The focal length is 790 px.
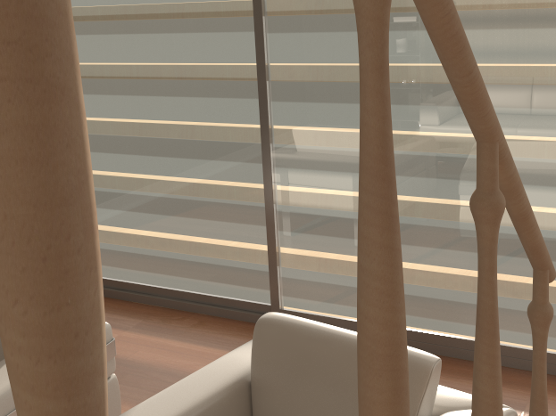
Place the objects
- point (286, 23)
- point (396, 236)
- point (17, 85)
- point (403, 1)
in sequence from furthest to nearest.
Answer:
point (286, 23) → point (403, 1) → point (396, 236) → point (17, 85)

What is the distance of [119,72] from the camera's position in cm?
413

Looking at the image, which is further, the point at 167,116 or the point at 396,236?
the point at 167,116

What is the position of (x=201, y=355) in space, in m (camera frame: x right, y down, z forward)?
(-0.36, 0.69, 3.79)

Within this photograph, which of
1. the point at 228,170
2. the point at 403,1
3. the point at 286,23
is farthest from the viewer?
the point at 228,170

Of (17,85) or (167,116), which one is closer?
(17,85)

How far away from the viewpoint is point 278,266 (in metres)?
3.94

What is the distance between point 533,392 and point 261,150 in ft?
7.71

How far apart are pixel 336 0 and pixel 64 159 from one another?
126 inches

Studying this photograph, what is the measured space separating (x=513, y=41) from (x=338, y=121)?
2.82 feet

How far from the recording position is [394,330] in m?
0.77

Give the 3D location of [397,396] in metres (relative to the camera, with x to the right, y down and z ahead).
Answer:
(0.12, 0.19, 0.79)

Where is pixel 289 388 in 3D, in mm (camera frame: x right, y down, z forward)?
(33, 502, 2239)

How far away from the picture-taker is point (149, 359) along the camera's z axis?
3.78 m

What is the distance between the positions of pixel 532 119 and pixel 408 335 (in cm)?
117

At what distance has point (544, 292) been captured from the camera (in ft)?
5.11

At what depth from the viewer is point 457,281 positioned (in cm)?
350

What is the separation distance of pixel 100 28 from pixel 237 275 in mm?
1473

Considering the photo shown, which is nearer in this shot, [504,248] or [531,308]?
[531,308]

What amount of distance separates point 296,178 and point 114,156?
112cm

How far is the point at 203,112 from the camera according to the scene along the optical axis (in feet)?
12.9

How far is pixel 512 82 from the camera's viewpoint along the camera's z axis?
3141mm

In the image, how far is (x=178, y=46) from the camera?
391 centimetres
